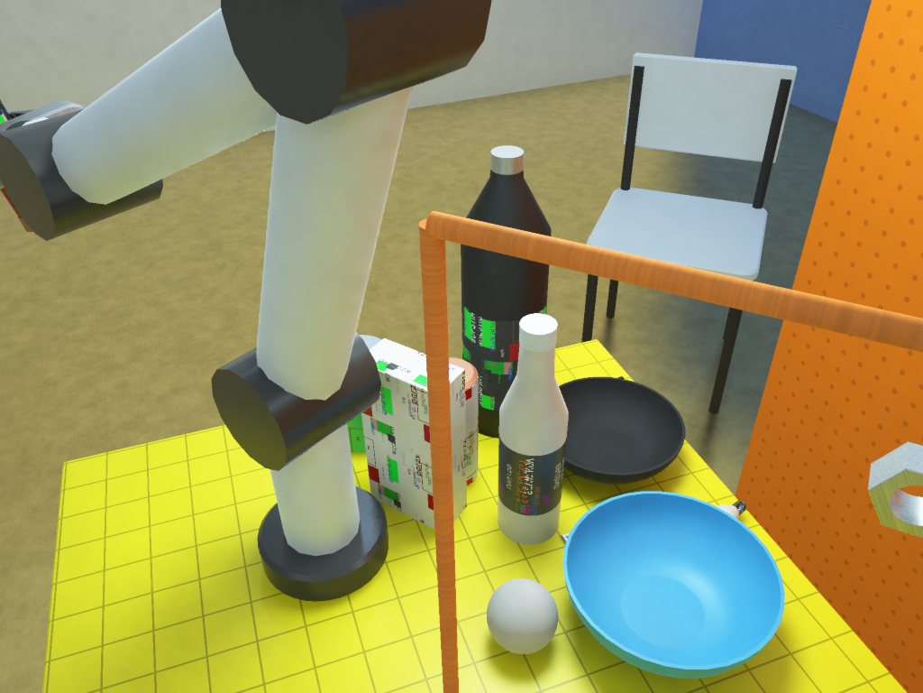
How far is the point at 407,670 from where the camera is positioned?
623 mm

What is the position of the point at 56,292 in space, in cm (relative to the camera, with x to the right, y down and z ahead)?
(-145.5, -19.3, 276.0)

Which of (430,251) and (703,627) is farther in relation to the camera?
(703,627)

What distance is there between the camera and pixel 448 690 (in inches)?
17.29

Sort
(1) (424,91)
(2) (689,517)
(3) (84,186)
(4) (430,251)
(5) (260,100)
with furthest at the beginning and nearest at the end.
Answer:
(1) (424,91), (2) (689,517), (3) (84,186), (5) (260,100), (4) (430,251)

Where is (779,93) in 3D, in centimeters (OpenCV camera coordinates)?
(83.0, -66.0, 200.7)

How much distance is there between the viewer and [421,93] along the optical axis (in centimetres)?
429.7

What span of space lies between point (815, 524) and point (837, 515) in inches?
2.24

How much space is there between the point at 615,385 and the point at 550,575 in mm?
250

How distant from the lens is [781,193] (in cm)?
334.4

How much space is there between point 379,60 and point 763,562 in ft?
1.71

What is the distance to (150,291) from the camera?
9.039 feet

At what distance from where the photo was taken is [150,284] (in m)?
2.80

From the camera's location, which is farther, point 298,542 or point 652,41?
point 652,41

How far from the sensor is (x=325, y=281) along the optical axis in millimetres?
473

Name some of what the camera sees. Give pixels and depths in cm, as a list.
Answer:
- bottle [532, 438]: 64.7 cm

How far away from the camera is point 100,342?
2.50 m

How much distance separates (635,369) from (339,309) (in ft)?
6.38
